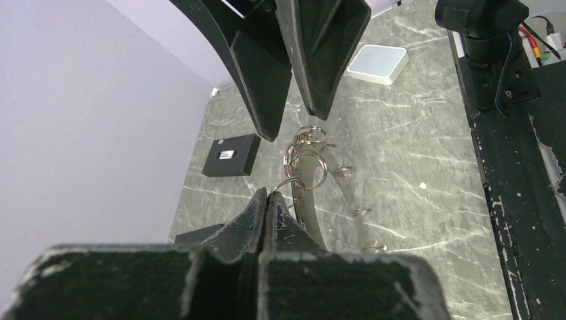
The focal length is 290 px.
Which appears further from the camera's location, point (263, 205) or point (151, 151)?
point (151, 151)

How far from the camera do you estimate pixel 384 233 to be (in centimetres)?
42.5

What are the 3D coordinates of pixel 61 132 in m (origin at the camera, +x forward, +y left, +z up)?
(0.612, 0.473, 0.063)

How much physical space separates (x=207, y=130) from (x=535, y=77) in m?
0.761

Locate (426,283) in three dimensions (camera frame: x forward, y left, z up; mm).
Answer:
(31, -16, -13)

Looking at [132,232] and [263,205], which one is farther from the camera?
[132,232]

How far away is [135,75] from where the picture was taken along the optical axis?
0.775 m

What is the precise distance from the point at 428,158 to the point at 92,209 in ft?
2.233

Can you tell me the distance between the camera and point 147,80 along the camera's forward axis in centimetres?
80.2

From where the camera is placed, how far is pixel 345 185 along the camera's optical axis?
0.502 metres

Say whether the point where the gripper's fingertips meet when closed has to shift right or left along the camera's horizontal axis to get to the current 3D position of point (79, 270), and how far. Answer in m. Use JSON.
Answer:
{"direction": "left", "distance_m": 0.017}

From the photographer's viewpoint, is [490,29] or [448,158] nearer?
[490,29]

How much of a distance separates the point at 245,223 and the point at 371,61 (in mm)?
555

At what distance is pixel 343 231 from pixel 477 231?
18.5 cm

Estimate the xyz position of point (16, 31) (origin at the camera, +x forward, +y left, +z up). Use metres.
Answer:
(0.580, 0.540, 0.266)

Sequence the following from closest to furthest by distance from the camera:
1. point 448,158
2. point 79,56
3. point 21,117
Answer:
point 448,158, point 21,117, point 79,56

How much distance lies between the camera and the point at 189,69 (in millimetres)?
934

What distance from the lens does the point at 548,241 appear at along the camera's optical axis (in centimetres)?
31.4

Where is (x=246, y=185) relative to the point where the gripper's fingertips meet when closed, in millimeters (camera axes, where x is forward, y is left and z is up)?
(511, 75, -37)

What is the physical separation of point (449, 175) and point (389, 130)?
0.421 ft

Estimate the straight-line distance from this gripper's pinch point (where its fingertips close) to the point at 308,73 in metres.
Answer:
0.068

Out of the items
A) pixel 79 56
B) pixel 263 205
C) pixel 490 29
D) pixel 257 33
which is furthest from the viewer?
pixel 79 56

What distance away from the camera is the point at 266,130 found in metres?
0.192

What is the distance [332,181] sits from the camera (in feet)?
1.716

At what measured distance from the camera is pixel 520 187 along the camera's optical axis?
13.77 inches

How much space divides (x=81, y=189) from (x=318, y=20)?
0.664 m

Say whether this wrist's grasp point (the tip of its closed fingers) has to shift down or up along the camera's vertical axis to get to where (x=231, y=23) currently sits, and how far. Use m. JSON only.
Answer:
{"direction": "up", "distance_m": 0.111}
